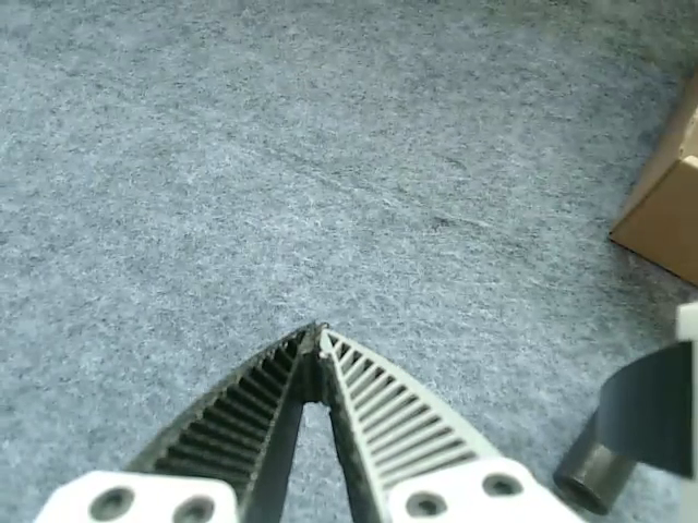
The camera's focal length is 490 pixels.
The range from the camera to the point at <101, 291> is 0.194 metres.
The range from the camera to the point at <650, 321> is 0.189 metres.
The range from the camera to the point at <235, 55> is 0.259 metres.
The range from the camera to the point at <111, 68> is 0.253 metres.
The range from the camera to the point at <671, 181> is 0.168 metres.
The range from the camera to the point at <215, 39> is 0.264 metres.
